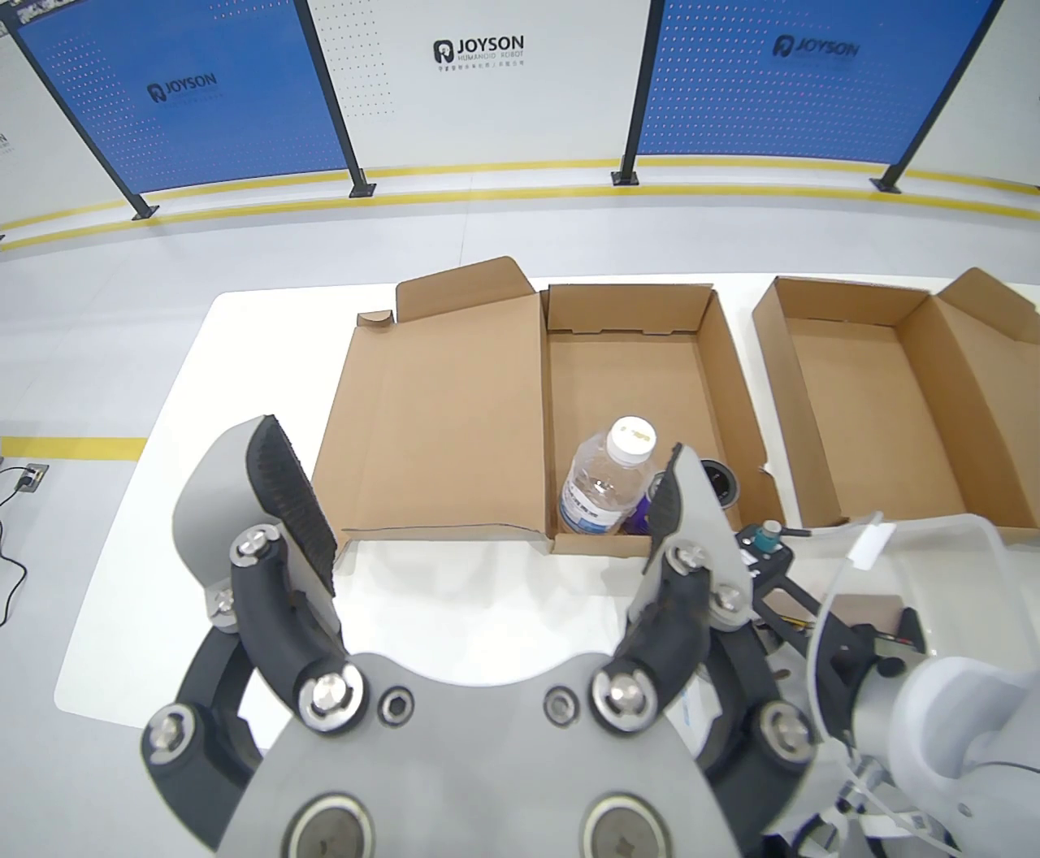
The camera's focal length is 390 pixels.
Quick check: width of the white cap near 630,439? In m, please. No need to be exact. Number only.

0.03

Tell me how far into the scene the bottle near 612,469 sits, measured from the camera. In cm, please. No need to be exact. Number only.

29

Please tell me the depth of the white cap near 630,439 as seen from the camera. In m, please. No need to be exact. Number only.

0.26

